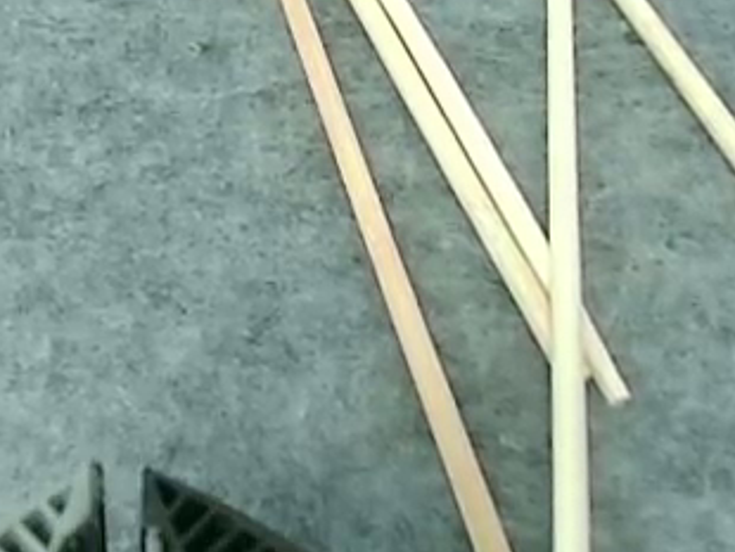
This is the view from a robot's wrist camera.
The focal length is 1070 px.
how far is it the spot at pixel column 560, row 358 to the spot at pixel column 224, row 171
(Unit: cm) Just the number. 7.8
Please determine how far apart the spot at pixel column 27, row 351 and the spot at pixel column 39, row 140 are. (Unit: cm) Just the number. 5.1
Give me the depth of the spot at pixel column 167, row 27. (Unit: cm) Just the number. 24.4
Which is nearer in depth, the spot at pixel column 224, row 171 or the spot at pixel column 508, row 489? spot at pixel column 508, row 489
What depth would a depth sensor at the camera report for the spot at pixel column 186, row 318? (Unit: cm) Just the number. 20.3
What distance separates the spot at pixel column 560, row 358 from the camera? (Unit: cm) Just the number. 20.6
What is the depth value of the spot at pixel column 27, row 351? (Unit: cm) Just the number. 19.4
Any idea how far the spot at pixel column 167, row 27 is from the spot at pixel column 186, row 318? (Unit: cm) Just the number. 7.8
